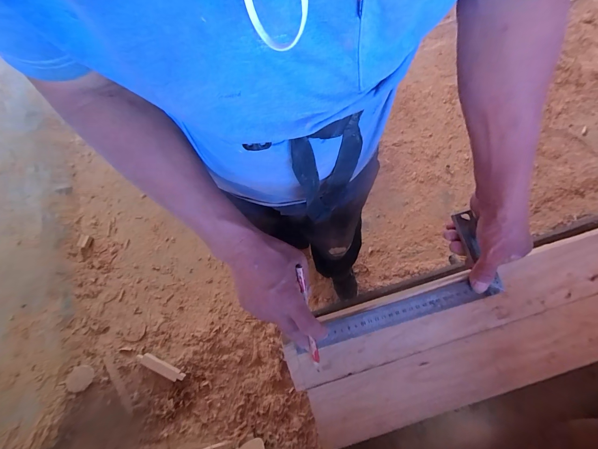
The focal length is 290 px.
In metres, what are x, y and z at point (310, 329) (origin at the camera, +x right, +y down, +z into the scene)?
(0.013, 0.124, 0.339)

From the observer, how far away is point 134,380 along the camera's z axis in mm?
1142

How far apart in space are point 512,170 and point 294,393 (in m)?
1.120

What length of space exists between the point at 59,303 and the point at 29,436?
459mm

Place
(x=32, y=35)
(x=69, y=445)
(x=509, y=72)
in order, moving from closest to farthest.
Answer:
(x=32, y=35) → (x=509, y=72) → (x=69, y=445)

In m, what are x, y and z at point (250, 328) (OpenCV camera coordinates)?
(-0.205, 0.436, 1.207)

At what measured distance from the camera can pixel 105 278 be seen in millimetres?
1243

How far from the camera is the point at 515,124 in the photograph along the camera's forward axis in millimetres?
314

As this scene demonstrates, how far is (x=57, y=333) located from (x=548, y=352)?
1.511 m

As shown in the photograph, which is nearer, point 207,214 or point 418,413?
point 207,214

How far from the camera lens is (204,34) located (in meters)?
0.196

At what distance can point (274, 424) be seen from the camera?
1118 mm

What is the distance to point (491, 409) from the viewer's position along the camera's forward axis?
444 millimetres

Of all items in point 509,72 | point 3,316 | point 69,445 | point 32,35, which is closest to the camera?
point 32,35

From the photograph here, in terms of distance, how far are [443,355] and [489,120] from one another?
30.2cm

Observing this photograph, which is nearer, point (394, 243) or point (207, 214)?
point (207, 214)

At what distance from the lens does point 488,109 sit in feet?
1.061

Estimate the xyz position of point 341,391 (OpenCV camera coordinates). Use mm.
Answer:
(56, 220, 379)

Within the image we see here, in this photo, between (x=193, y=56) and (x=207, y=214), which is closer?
(x=193, y=56)

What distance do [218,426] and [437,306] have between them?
43.54 inches

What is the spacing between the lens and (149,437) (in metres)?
1.121

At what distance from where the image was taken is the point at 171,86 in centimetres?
22.0

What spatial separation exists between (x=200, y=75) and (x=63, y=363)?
1380 millimetres
